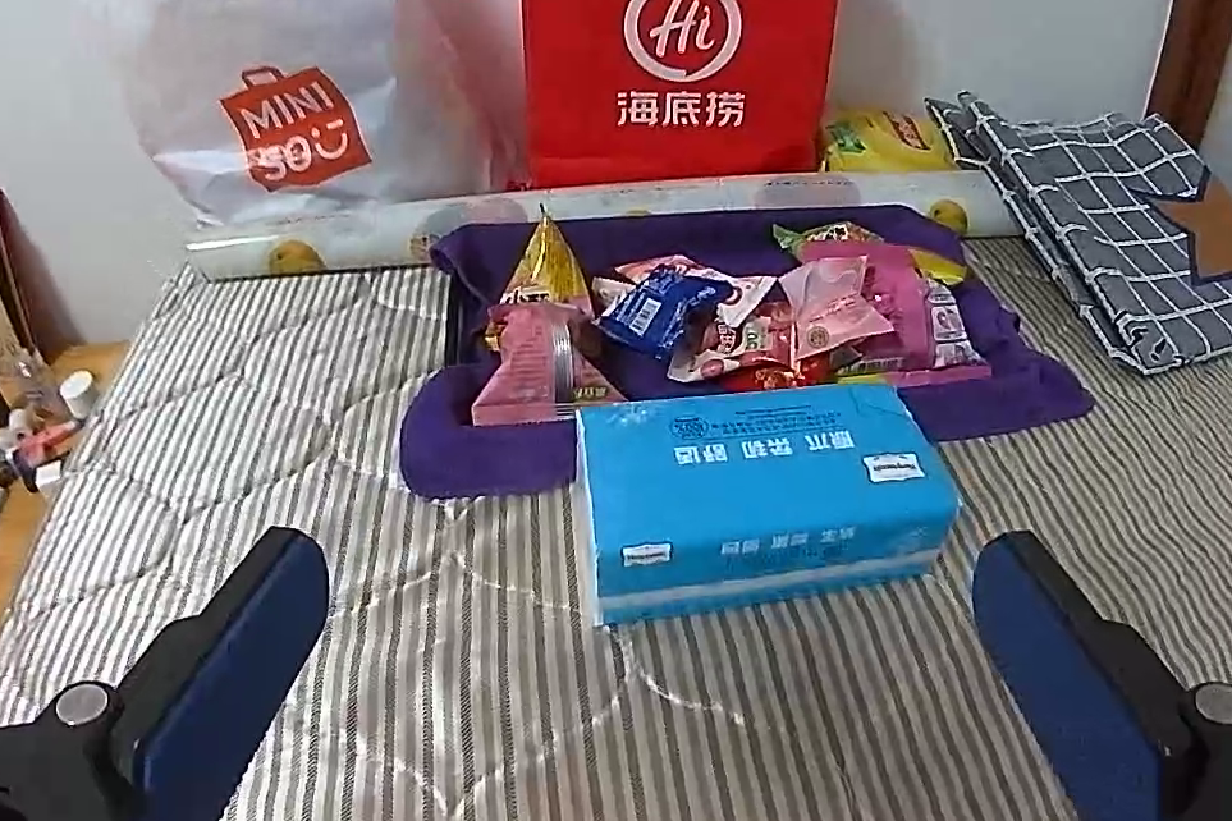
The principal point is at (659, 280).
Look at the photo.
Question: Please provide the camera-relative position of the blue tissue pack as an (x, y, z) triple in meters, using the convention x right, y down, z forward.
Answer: (0.026, 0.073, 0.302)

